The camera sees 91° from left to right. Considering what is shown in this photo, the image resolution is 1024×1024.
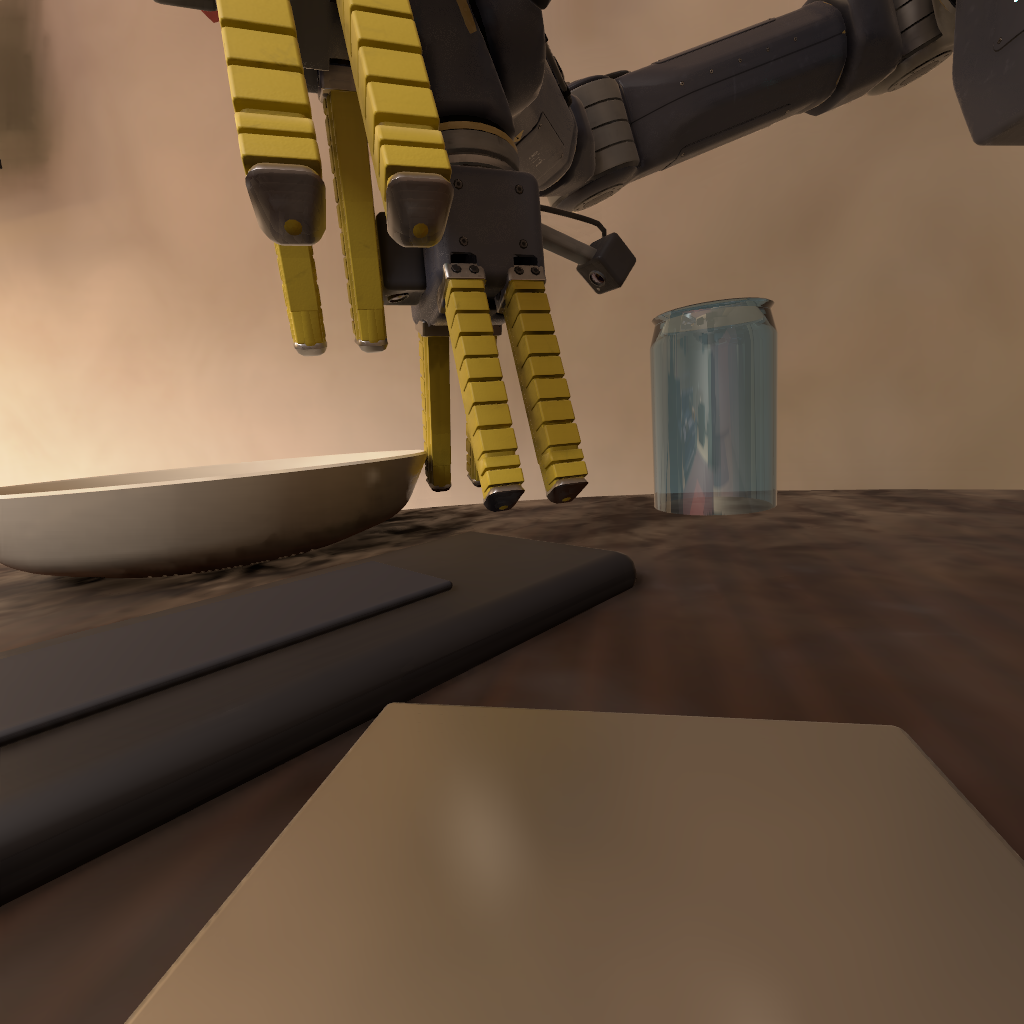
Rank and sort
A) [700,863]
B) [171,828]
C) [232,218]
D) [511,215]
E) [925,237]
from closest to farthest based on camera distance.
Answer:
[700,863] < [171,828] < [511,215] < [925,237] < [232,218]

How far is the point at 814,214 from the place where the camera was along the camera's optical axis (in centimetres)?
110.3

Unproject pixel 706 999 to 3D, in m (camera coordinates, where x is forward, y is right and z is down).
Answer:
(0.044, 0.017, 0.043)

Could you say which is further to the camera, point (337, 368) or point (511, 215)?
point (337, 368)

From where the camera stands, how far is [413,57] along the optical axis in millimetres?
125

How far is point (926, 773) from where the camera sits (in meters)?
0.07

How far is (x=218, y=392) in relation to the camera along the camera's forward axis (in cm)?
150.0

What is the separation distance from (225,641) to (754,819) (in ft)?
0.38

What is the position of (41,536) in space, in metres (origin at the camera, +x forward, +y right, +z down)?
(0.209, -0.198, 0.010)

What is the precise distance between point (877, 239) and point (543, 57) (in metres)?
1.21

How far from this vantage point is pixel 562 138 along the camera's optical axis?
0.40m

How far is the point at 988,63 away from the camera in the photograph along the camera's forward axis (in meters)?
0.47

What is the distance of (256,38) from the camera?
0.371ft

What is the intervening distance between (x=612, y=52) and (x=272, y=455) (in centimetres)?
134.3

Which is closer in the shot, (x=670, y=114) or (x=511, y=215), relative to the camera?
(x=511, y=215)

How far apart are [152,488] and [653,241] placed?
126.0cm

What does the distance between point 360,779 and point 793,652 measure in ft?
0.35

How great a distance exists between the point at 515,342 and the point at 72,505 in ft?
0.65

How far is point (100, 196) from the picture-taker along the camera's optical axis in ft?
4.82

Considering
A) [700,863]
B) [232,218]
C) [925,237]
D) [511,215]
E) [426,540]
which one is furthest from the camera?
[232,218]

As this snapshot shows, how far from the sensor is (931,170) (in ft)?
3.43

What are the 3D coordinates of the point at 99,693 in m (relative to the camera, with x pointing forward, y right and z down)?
(0.098, -0.082, 0.036)

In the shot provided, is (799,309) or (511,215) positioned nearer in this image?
(511,215)
